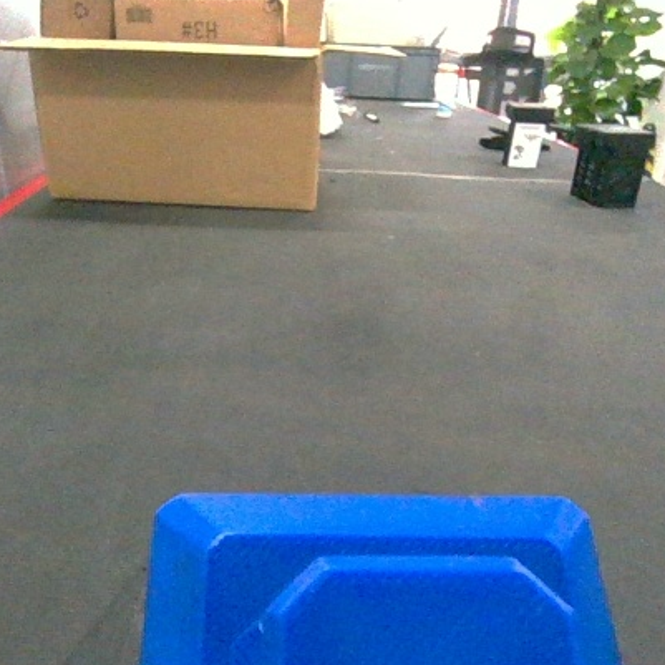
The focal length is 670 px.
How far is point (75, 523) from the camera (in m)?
0.44
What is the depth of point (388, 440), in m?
0.53
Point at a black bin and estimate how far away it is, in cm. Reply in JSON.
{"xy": [612, 151], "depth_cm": 121.8}
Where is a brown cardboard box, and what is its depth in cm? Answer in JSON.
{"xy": [199, 19], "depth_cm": 103.0}
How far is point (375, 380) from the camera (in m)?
0.62
